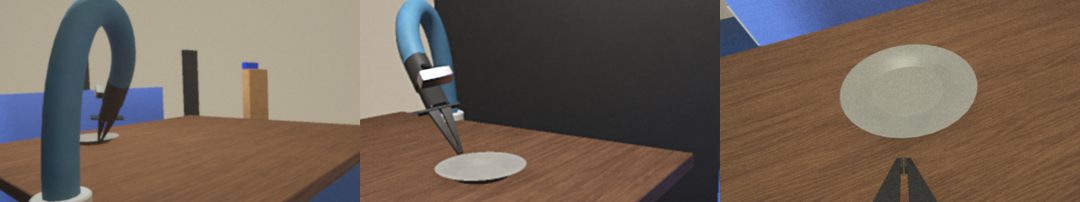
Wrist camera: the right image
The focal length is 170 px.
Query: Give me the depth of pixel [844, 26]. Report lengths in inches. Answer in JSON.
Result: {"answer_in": 15.3}
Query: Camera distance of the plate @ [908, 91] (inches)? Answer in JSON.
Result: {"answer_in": 8.5}
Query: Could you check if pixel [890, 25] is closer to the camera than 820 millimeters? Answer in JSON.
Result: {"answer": true}
